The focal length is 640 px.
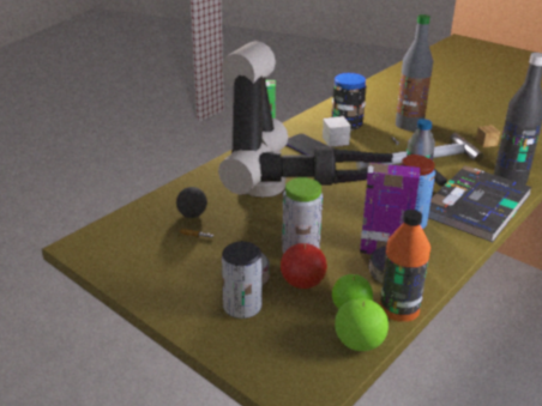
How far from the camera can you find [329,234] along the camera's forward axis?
4.353 feet

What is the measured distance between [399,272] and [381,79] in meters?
1.09

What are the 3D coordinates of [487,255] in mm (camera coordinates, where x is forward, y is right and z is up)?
(1297, 428, -103)

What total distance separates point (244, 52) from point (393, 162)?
48.6 cm

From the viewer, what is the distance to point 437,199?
1.41 metres

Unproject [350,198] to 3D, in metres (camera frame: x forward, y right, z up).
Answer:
(1.442, 0.178, 0.012)

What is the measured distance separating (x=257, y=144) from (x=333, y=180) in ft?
0.55

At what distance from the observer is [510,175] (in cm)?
148.3

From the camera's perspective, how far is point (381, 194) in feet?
3.91

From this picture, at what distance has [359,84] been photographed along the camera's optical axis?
1.65 meters

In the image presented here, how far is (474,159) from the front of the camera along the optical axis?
157.7 centimetres

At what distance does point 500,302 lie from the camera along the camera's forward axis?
2445 millimetres

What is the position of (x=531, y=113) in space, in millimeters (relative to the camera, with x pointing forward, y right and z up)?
(1393, 560, 194)

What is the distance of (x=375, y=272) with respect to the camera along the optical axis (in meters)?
1.20

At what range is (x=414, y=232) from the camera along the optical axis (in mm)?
1039
